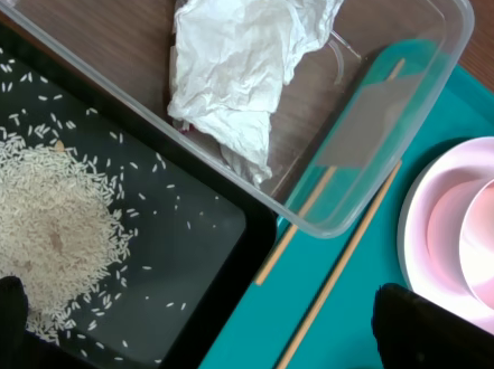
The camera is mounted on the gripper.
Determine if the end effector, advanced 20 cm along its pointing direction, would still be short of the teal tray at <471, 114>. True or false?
True
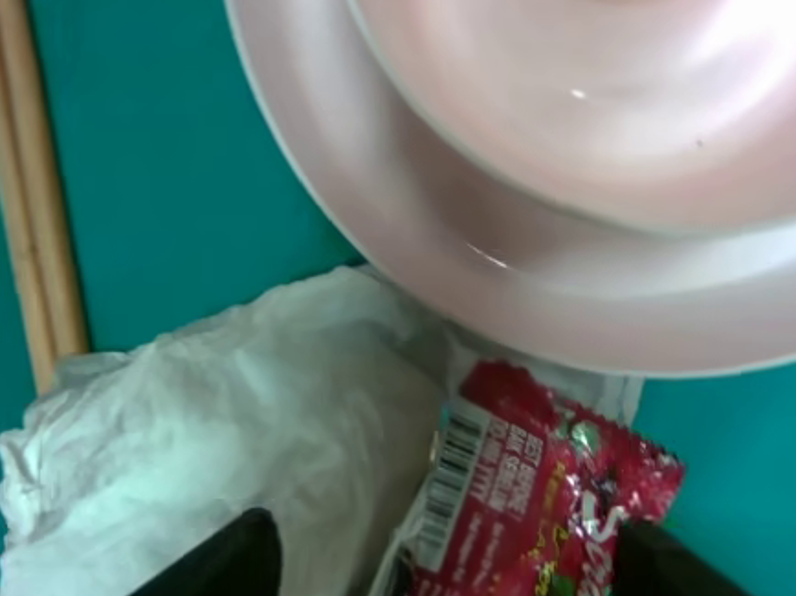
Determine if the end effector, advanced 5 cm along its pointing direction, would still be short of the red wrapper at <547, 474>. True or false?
False
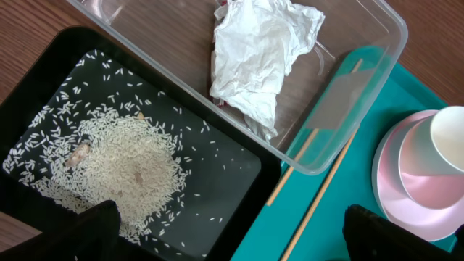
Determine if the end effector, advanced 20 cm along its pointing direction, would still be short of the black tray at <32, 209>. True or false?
False
